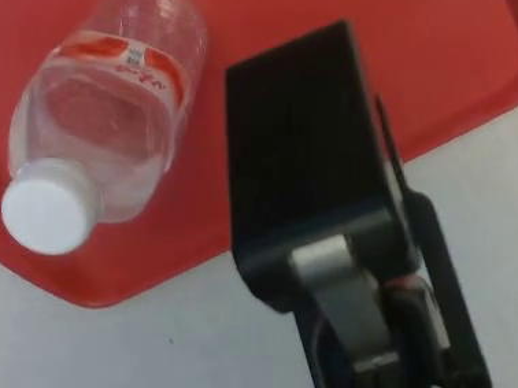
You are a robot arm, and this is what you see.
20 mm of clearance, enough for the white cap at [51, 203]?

no

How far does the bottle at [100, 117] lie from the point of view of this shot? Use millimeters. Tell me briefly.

It's roughly 330 mm from the lens.

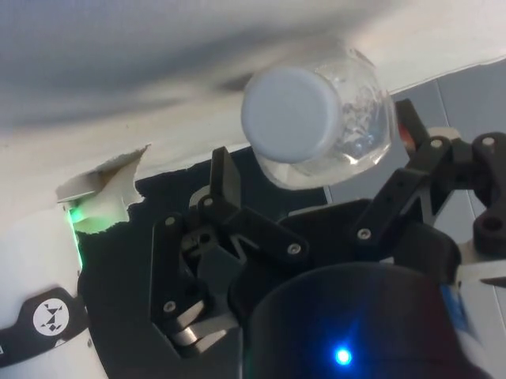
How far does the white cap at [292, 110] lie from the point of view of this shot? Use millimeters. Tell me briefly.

It's roughly 153 mm from the lens.

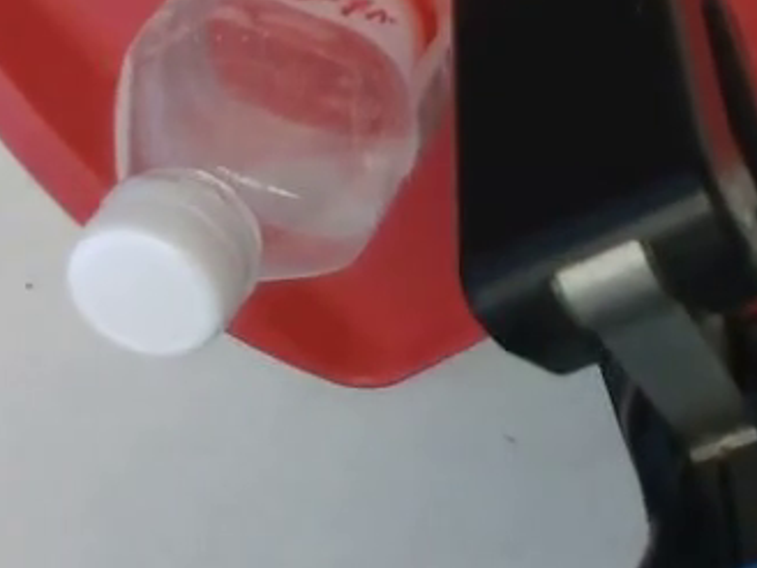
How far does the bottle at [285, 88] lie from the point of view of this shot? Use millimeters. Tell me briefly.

It's roughly 300 mm from the lens.

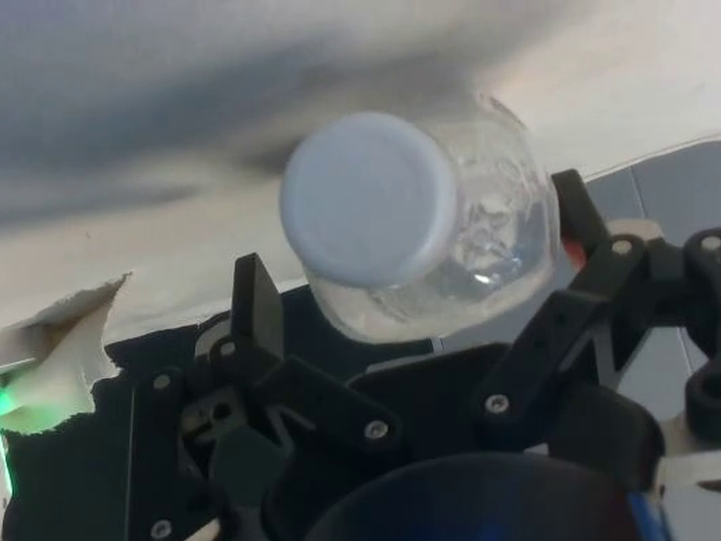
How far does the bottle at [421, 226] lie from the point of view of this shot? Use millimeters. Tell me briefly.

It's roughly 144 mm from the lens.

